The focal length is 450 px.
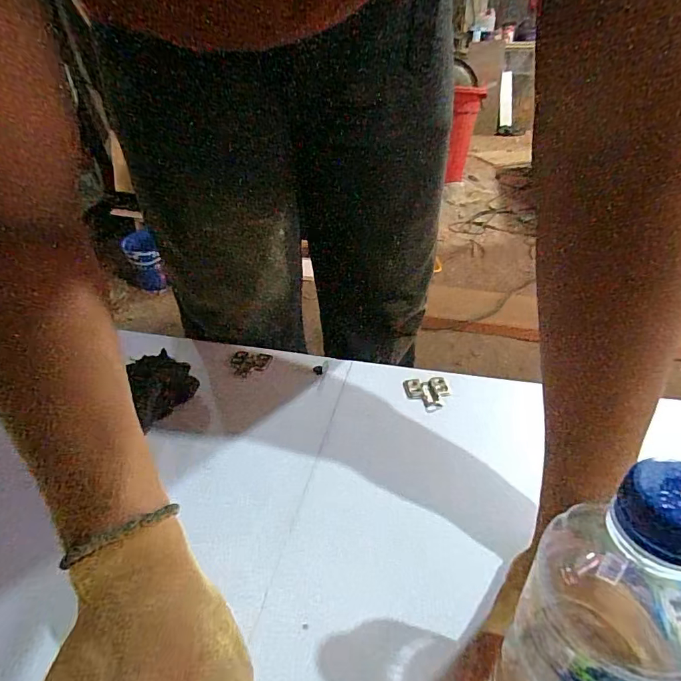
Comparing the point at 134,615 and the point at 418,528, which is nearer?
the point at 134,615

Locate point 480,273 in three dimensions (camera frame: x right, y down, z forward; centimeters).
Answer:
(63.1, -30.3, 202.1)

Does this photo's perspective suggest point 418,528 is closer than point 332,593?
No

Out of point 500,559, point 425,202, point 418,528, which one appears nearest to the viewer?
point 500,559

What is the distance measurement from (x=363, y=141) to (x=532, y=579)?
49.2 cm

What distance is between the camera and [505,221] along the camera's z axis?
2.459m

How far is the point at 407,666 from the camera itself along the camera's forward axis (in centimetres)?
30.5

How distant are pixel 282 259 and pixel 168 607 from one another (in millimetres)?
430

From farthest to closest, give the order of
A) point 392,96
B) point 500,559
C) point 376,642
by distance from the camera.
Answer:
point 392,96
point 500,559
point 376,642

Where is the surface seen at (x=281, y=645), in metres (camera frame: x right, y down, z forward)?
(-0.041, 0.213, 0.313)

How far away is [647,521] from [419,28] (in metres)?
0.510

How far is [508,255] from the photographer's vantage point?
7.339 ft

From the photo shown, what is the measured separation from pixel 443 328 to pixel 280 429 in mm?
1049

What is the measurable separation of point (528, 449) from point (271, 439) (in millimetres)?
290

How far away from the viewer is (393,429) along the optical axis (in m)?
0.496

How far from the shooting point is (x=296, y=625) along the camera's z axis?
0.325 meters

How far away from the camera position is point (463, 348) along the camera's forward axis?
136.7cm

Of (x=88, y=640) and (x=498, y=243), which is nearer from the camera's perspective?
(x=88, y=640)

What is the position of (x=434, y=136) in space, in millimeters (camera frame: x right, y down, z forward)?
(114, -247, 543)

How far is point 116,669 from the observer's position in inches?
8.93

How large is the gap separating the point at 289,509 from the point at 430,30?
1.671 ft

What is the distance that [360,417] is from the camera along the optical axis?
1.668ft

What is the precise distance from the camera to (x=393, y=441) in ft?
1.591
